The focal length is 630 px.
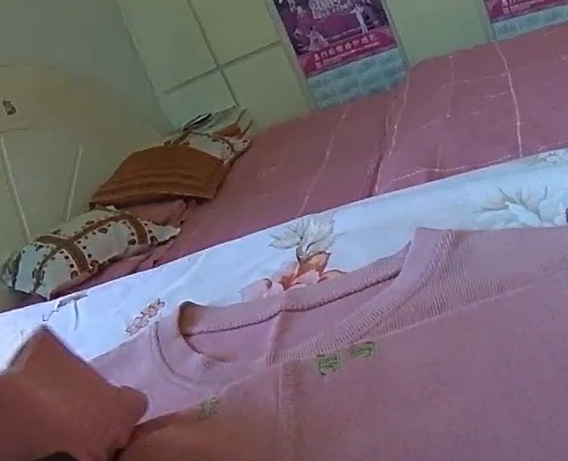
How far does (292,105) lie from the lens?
253.6cm

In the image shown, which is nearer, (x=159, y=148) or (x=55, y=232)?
(x=55, y=232)

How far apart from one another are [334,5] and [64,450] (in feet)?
7.528

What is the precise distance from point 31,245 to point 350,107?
1.021 m

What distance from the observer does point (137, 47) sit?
8.303 ft

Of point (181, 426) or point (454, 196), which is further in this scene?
point (454, 196)

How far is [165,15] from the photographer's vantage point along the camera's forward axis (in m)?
2.449

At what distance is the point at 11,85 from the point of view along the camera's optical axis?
174.0 cm

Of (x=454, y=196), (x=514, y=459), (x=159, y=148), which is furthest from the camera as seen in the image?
(x=159, y=148)

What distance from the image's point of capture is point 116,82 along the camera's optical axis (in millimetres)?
2334

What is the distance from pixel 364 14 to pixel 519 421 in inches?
90.42

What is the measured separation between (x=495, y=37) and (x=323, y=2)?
662mm

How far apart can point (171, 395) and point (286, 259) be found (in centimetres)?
12.8

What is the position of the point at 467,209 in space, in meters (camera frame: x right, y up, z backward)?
(0.112, 0.014, -0.380)

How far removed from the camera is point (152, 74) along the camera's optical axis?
8.471 feet

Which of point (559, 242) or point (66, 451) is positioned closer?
point (66, 451)

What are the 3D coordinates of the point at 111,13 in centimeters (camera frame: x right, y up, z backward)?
(-71.8, 88.2, -240.2)

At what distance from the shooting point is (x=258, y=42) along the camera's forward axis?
2448 millimetres

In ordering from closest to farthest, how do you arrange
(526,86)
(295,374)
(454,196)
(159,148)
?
(295,374) < (454,196) < (526,86) < (159,148)

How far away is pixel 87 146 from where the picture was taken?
2005 millimetres

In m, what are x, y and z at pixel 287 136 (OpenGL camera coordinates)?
(0.006, 0.287, -1.940)

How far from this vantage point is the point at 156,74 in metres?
2.567

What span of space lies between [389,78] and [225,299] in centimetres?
212.7
